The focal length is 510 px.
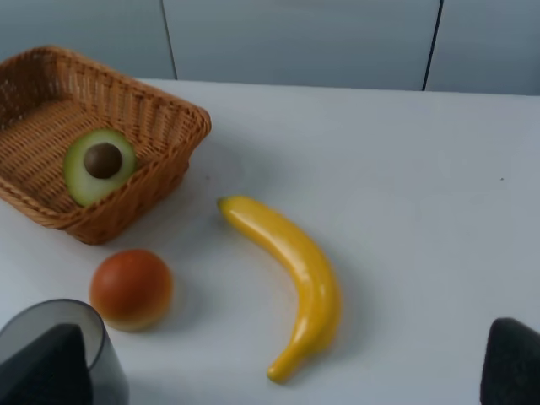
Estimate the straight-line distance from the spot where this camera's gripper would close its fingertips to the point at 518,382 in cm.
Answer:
4.9

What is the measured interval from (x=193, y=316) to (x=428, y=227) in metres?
0.245

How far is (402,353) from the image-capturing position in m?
0.412

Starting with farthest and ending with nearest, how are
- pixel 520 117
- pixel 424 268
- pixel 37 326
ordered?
pixel 520 117 > pixel 424 268 > pixel 37 326

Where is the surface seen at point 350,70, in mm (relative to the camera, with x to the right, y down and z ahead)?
(132, -218, 819)

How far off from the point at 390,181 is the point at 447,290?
0.146 m

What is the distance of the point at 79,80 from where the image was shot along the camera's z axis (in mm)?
624

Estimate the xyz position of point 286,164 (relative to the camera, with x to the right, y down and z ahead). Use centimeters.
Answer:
(2.1, -4.7, 57.9)

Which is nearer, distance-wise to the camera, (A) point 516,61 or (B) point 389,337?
(B) point 389,337

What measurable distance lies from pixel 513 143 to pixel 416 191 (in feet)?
0.491

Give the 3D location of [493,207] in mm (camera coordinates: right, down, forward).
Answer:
(231, 1, 526)

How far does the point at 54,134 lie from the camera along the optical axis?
601 mm

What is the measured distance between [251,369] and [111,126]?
350mm

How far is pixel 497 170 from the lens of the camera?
1.856 feet

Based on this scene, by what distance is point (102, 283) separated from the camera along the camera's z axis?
411 millimetres

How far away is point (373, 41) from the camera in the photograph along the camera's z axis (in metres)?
0.779

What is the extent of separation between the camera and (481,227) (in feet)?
1.665

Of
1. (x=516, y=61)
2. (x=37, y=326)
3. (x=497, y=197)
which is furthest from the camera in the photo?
(x=516, y=61)

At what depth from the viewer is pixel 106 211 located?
1.472 feet

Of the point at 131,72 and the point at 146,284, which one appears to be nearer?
the point at 146,284

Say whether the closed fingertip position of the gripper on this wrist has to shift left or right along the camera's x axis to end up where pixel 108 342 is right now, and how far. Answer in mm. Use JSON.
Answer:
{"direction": "left", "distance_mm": 105}

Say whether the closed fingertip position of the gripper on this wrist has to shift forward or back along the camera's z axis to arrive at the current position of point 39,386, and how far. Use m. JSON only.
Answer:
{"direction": "back", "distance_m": 0.025}

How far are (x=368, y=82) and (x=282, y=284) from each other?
481mm

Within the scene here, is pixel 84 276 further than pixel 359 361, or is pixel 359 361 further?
pixel 84 276

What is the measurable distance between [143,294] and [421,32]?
0.578m

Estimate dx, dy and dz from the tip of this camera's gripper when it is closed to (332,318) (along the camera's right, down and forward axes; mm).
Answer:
(47, 59, 285)

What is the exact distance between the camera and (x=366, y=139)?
1.998 feet
